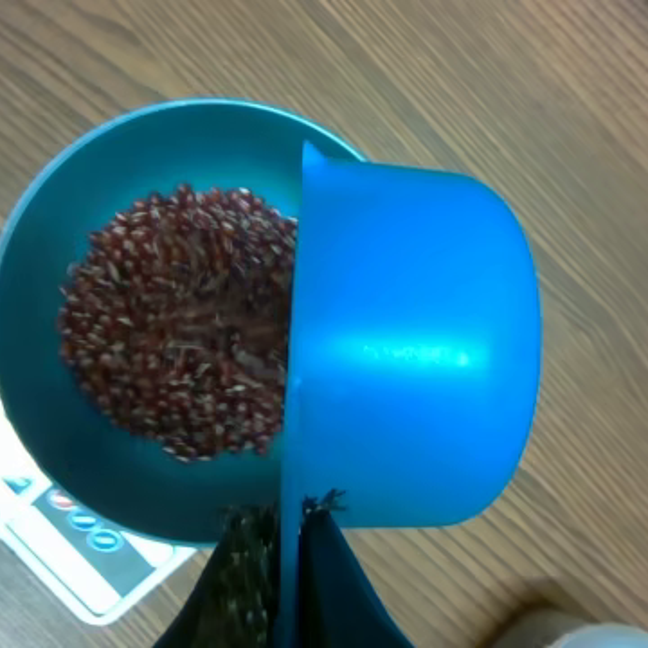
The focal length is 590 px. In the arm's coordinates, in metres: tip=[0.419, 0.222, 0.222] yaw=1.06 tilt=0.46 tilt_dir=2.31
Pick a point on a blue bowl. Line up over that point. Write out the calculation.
Blue bowl: at (207, 143)
Spot straight below the gripper: (240, 401)
Gap right in the picture: about -0.015 m
Gap up in the picture: about 0.111 m
Picture right, in the arm's axes = (cos(yaw), sin(yaw)) = (cos(1.06), sin(1.06)) = (0.489, 0.872)
Picture up, in the arm's axes = (-sin(yaw), cos(yaw)) = (-0.872, 0.489)
Move = gap right * picture right + gap up * picture up = -0.015 * (0.489, 0.872) + 0.111 * (-0.872, 0.489) = (-0.104, 0.041) m
New position = tip + move = (0.419, 0.222) + (-0.104, 0.041) = (0.315, 0.263) m
Distance to move = sqrt((-0.104)^2 + 0.041^2) = 0.112 m
Lined up to begin with (within 0.02 m)? 0.112 >= 0.02, so no
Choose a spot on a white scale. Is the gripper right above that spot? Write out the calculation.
White scale: at (99, 566)
Spot straight below the gripper: (240, 401)
Gap right in the picture: about -0.067 m
Gap up in the picture: about -0.087 m
Picture right, in the arm's axes = (cos(yaw), sin(yaw)) = (cos(1.06), sin(1.06)) = (0.489, 0.872)
Picture up, in the arm's axes = (-sin(yaw), cos(yaw)) = (-0.872, 0.489)
Move = gap right * picture right + gap up * picture up = -0.067 * (0.489, 0.872) + (-0.087) * (-0.872, 0.489) = (0.043, -0.101) m
New position = tip + move = (0.419, 0.222) + (0.043, -0.101) = (0.462, 0.121) m
Distance to move = sqrt(0.043^2 + (-0.101)^2) = 0.110 m
Lined up (within 0.02 m)? 0.110 >= 0.02, so no
